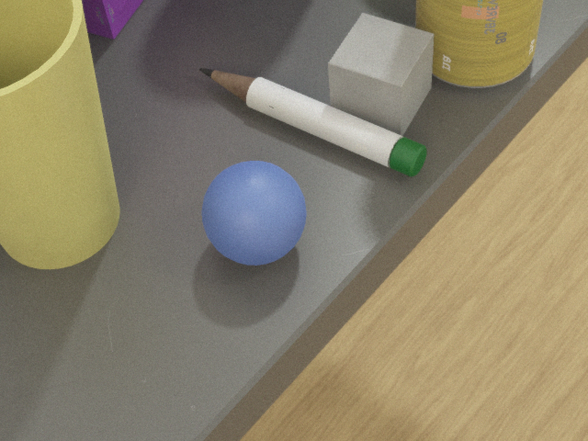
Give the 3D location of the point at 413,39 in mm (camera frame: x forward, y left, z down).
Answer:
(415, -49, -74)

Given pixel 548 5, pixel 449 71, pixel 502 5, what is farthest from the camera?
pixel 548 5

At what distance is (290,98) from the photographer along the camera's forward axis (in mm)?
427

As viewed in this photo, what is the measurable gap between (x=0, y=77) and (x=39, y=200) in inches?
2.29

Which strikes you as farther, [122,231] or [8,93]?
[122,231]

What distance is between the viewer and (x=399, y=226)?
402 mm

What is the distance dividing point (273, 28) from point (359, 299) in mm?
143

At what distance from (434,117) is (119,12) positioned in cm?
15.6

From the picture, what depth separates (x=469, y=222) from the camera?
46.81 inches

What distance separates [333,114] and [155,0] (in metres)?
0.127

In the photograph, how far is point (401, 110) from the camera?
0.413 metres

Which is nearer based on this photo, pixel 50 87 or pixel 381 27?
pixel 50 87

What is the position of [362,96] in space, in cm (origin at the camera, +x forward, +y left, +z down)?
(41.7, -2.8, -5.1)

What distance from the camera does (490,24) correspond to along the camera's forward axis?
0.406 m

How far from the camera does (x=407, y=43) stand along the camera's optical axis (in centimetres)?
41.4

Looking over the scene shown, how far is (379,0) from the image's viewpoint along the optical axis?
47.9 centimetres

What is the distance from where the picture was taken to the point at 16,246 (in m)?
0.388
